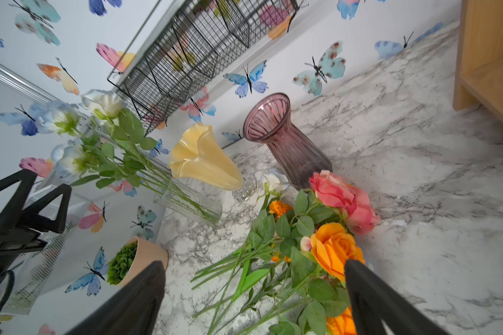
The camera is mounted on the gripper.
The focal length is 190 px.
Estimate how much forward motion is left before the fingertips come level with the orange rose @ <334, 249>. Approx. 12.1 centimetres.
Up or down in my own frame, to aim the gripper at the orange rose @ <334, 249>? Down.
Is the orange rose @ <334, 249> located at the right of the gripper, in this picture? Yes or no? Yes.
